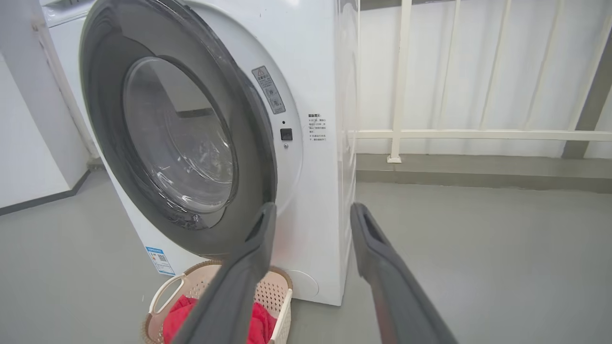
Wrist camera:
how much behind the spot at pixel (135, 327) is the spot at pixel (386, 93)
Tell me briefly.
The spot at pixel (386, 93) is farther by 54.5 centimetres.

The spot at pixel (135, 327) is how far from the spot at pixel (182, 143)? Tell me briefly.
My estimate is 49.7 centimetres.

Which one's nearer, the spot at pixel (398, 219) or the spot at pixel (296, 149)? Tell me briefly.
Should be the spot at pixel (296, 149).

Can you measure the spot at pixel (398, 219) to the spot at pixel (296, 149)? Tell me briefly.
65.7 centimetres

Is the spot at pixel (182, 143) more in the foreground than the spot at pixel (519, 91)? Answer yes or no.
Yes.

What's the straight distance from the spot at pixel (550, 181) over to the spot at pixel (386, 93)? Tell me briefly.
It's about 83.8 centimetres.

